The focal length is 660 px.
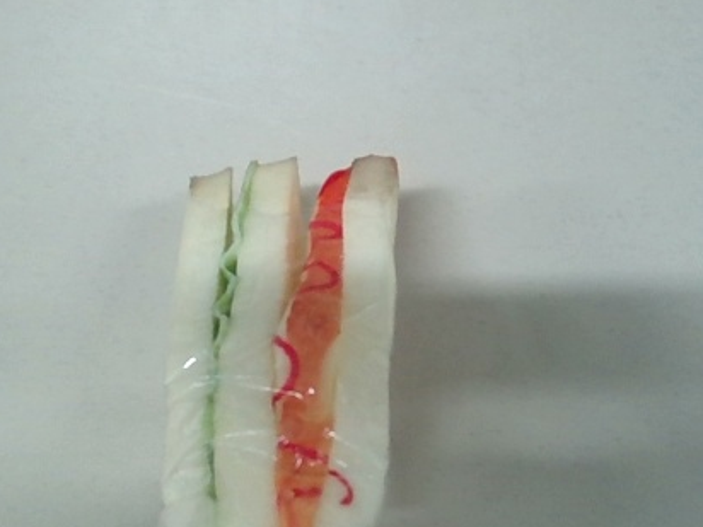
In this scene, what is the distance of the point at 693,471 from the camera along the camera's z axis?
8.23 inches

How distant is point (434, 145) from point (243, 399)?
0.355ft

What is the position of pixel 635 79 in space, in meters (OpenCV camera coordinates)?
(0.082, -0.053, 0.197)

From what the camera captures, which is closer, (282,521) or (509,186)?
(282,521)

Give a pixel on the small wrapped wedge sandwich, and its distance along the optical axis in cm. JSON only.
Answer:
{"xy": [280, 428], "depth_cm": 12.3}

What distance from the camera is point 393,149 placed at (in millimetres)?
204

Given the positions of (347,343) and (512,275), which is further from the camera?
(512,275)

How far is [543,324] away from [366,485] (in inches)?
4.22

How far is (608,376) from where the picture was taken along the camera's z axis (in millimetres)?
207

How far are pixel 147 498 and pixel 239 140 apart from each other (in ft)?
0.416

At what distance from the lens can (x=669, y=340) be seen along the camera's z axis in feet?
0.672

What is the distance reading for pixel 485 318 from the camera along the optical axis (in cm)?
20.7

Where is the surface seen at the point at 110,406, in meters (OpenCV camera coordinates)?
(-0.083, 0.049, 0.221)

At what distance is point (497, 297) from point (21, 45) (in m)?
0.169

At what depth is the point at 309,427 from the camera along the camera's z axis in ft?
0.405

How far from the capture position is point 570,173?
20.1 cm

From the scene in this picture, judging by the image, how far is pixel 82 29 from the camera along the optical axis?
20.6cm

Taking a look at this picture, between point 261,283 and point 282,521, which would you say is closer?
point 282,521
